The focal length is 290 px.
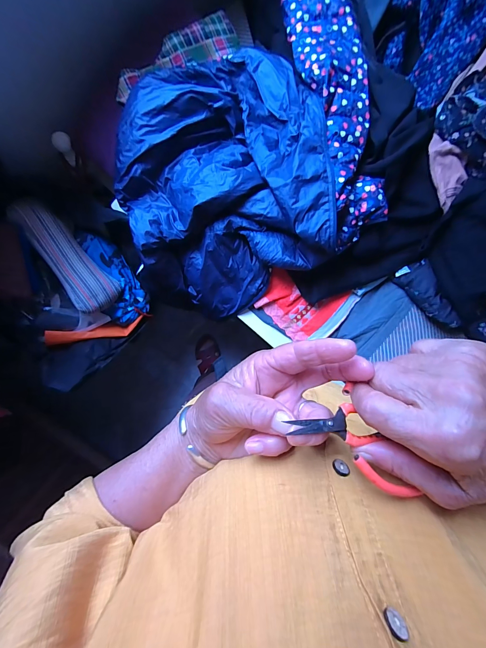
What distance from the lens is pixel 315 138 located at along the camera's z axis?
55.9cm

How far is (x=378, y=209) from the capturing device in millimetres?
612

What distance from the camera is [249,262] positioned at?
696mm

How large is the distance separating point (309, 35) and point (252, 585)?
0.824 meters

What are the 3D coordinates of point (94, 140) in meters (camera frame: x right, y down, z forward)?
(-0.395, -0.487, 0.775)

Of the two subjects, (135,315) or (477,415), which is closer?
(477,415)

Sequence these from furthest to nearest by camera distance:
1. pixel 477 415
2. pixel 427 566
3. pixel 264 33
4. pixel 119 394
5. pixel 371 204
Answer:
pixel 119 394, pixel 264 33, pixel 371 204, pixel 427 566, pixel 477 415

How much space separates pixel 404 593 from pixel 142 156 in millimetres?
726

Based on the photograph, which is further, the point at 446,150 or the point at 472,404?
the point at 446,150

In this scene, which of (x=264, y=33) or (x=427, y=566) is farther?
(x=264, y=33)

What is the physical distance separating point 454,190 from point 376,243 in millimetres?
209

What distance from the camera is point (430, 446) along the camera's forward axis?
0.148 m

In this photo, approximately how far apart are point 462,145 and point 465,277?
283mm

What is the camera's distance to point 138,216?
0.613 m

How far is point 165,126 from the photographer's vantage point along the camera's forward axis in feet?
1.927

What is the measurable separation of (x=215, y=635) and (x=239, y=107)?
0.757m

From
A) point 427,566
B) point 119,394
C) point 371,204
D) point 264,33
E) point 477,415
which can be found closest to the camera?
point 477,415

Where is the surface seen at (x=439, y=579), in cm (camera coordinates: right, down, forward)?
(11.1, 14.4, 16.2)

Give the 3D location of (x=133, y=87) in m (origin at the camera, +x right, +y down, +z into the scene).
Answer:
(-0.214, -0.464, 0.572)

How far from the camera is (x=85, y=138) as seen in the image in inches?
30.34

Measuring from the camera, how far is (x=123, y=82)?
23.18 inches

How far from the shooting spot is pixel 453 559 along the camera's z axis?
6.52 inches

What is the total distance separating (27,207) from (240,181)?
0.496 meters
